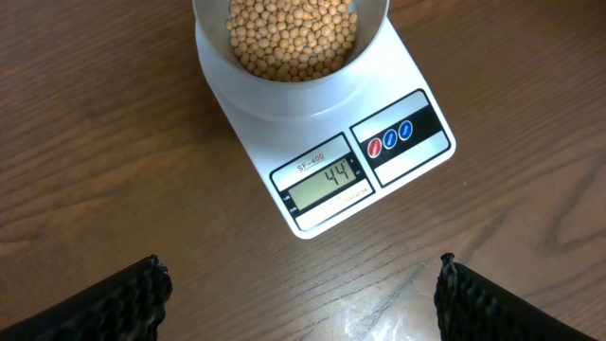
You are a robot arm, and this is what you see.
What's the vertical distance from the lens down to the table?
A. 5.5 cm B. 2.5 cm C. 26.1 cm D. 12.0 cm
C
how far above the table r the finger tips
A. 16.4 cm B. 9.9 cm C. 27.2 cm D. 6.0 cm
A
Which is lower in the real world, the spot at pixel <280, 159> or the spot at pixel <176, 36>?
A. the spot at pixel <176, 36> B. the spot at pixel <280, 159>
A
